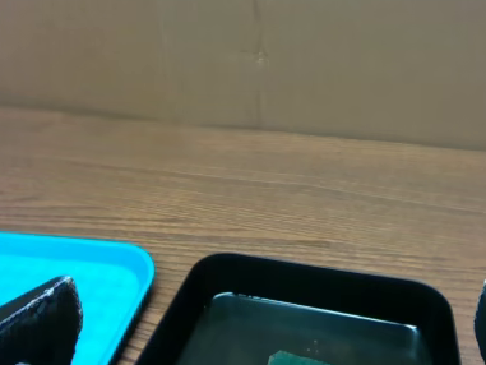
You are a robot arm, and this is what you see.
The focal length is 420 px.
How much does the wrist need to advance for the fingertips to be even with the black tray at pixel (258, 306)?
~7.0 inches
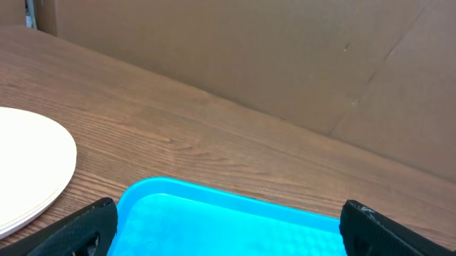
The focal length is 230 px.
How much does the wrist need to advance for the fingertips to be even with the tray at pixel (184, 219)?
~5.0 inches
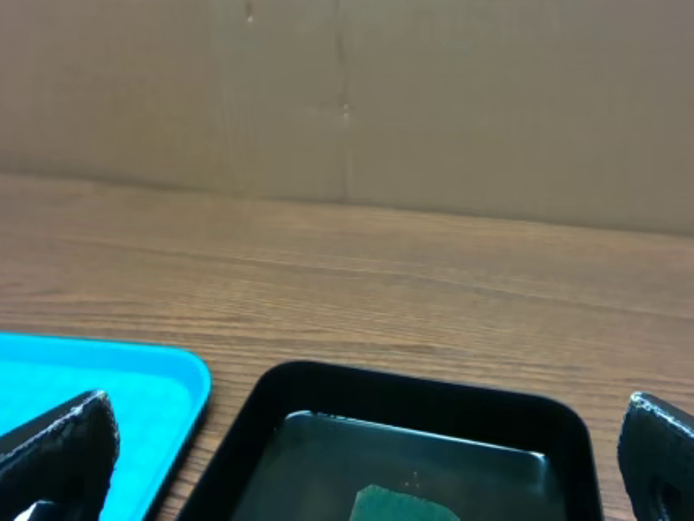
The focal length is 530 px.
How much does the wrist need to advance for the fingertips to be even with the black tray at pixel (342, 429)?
~7.0 inches
